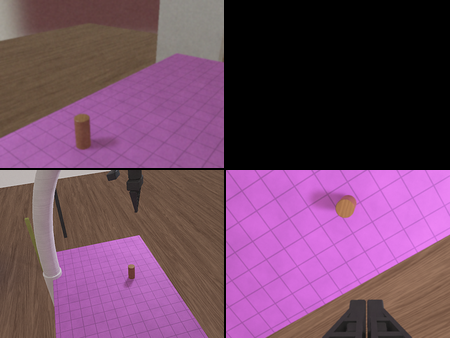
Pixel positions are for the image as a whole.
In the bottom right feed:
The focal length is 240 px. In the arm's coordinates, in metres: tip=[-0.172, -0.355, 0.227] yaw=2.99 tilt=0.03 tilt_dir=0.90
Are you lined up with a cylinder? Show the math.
Cylinder: at (346, 206)
Going straight down, the gripper lands at: (368, 212)
Error right in the image ≈ -0.037 m
Error up in the image ≈ 0.021 m
Image right, in the arm's axes = (cos(yaw), sin(yaw)) = (cos(2.99), sin(2.99)) = (-0.989, 0.151)
Image up, in the arm's axes = (-sin(yaw), cos(yaw)) = (-0.151, -0.989)
Move = error right * image right + error up * image up = -0.037 * (-0.989, 0.151) + 0.021 * (-0.151, -0.989) = (0.033, -0.026) m
Goal = tip + move = (-0.172, -0.355) + (0.033, -0.026) = (-0.139, -0.381) m
Distance to move = sqrt(0.033^2 + (-0.026)^2) = 0.042 m
Lined up (within 0.02 m)? 0.042 >= 0.02, so no
